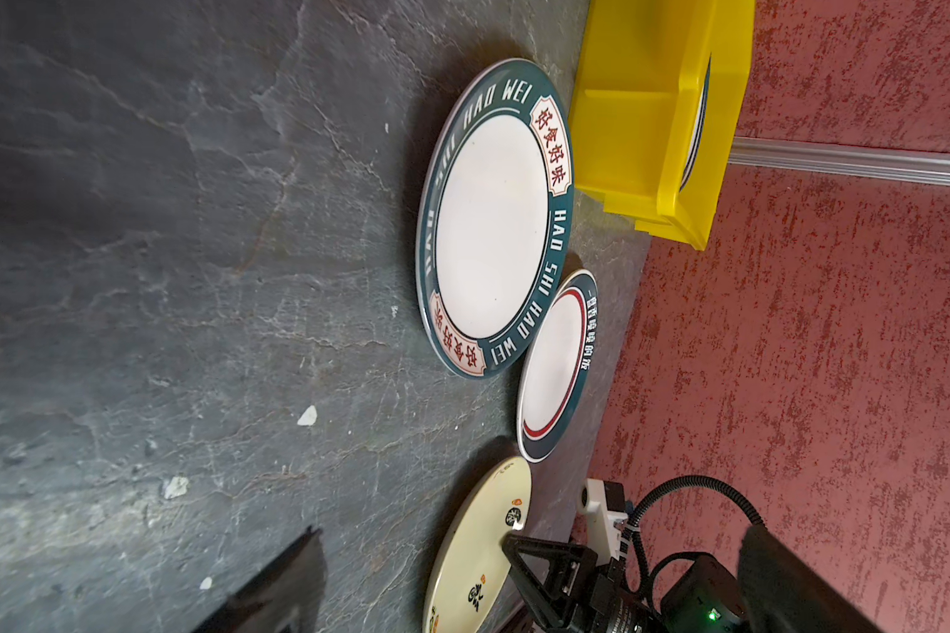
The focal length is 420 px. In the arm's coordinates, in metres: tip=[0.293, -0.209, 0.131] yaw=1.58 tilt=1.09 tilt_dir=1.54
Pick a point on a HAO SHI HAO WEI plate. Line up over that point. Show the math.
HAO SHI HAO WEI plate: pixel (497, 203)
Going straight down, the gripper lands at: (205, 389)
Error right in the picture ≈ 0.177 m
Error up in the picture ≈ 0.018 m
Picture right, in the arm's axes = (cos(yaw), sin(yaw)) = (cos(1.58), sin(1.58)) = (-0.009, 1.000)
Picture up, in the arm's axes = (-sin(yaw), cos(yaw)) = (-1.000, -0.009)
Move = error right × picture right + error up × picture up = 0.177 × (-0.009, 1.000) + 0.018 × (-1.000, -0.009) = (-0.020, 0.177) m
Goal = tip + move = (0.293, -0.209) + (-0.020, 0.177) = (0.273, -0.032) m
Length of the move = √((-0.020)² + 0.177²) = 0.178 m
Lined up before the move (within 0.02 m)? 0.178 ≥ 0.02, so no
